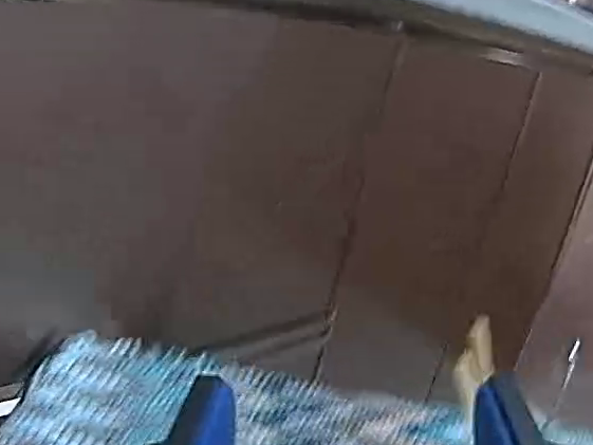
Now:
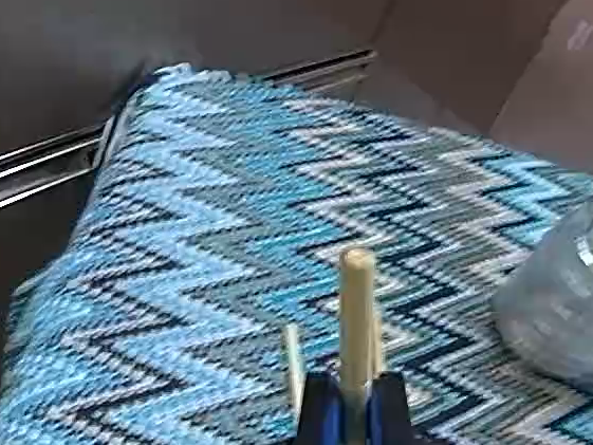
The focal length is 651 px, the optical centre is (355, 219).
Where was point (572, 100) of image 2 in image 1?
[590, 337]
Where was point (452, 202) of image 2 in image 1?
out of view
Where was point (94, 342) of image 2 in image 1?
out of view
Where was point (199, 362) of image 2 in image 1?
out of view
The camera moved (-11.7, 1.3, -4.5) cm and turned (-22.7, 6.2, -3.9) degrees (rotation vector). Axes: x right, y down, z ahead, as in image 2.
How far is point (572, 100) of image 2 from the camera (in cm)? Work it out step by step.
In image 1: (590, 337)
Lens distortion: too large to triangulate
Depth by eye ≈ 120.8 cm
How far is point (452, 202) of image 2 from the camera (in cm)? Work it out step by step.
In image 1: out of view, so can't triangulate
Depth by eye ≈ 49.0 cm
